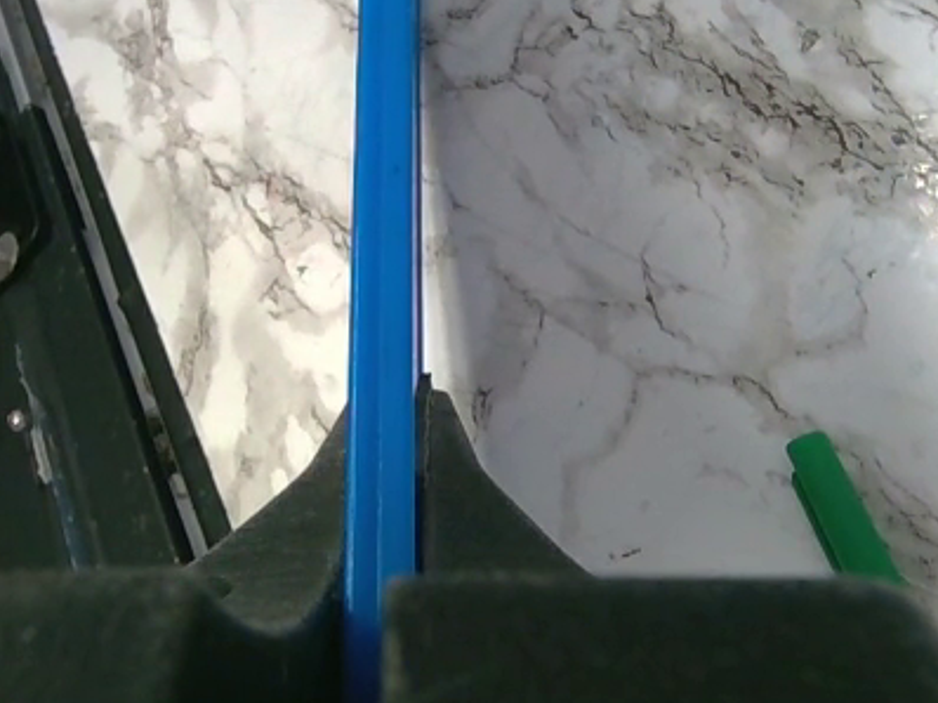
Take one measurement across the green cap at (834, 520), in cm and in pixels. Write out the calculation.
Real size ≈ 1.4 cm
Edge pixels: (813, 531), (865, 505)
Size in the image = √((865 − 813)² + (531 − 505)²) = 58 px
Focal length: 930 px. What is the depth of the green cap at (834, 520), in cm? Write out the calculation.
Distance from the camera = focal length × real size / size in the image = 930 × 1.4 / 58 = 22.4 cm
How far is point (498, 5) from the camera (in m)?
0.345
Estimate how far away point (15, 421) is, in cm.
48.8
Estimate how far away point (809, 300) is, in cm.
25.0
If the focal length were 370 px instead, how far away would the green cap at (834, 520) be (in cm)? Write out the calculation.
Distance from the camera = focal length × real size / size in the image = 370 × 1.4 / 58 = 8.9 cm
